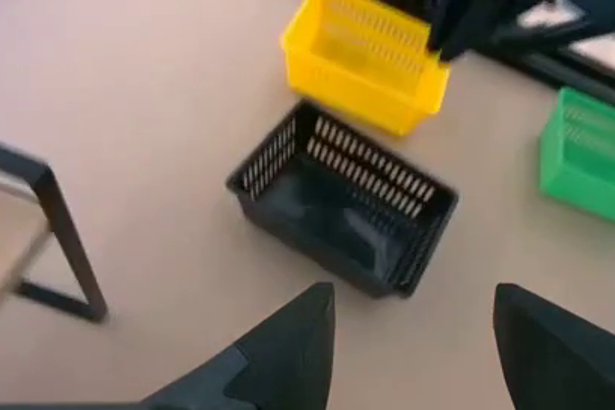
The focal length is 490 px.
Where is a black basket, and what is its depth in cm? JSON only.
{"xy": [342, 201], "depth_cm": 43.8}
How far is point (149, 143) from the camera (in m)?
0.41
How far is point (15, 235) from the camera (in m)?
0.20
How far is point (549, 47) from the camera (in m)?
0.58
